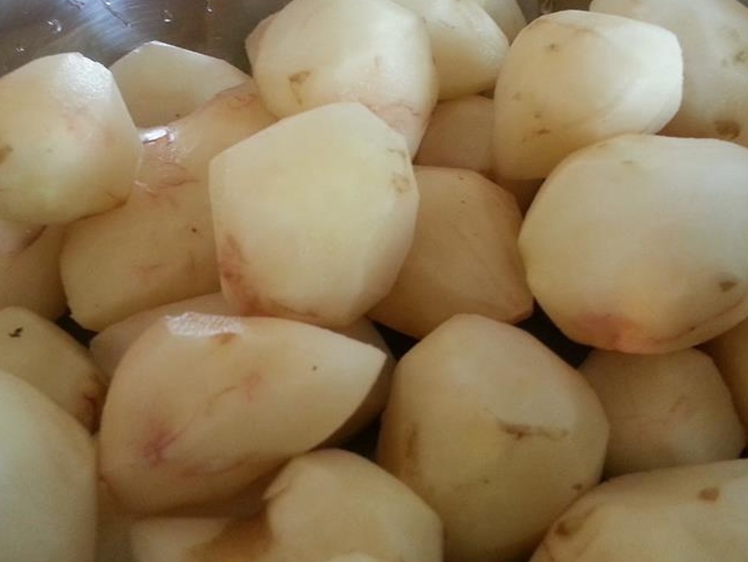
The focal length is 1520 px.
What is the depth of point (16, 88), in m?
0.408
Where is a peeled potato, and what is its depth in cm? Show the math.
Pixel: (224, 405)
Endpoints: (102, 451), (377, 350)
Span in pixels = sqrt((377 - 102)^2 + (451 - 350)^2) = 293 px
Real span ≈ 7.0 cm
Distance = focal length * real span / span in pixels = 1520 * 7.0 / 293 = 36.3 cm
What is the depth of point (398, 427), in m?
0.379
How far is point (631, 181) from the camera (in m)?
0.381
